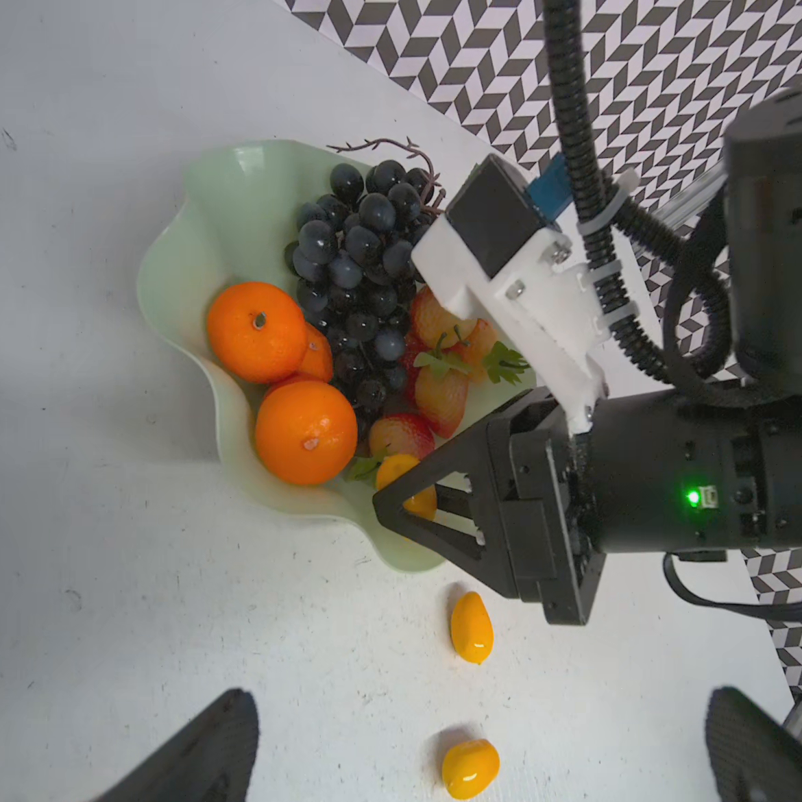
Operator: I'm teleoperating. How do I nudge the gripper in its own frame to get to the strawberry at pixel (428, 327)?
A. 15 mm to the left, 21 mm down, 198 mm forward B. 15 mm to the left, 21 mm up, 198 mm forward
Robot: B.
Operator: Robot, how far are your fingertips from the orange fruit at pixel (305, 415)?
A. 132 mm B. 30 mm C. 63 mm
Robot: A.
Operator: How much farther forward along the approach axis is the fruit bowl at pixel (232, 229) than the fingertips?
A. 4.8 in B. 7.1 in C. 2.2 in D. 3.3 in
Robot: B.
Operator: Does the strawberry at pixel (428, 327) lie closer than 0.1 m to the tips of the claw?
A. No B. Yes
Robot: A.
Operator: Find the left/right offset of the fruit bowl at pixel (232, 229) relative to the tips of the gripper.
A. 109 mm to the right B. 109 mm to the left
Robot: B.
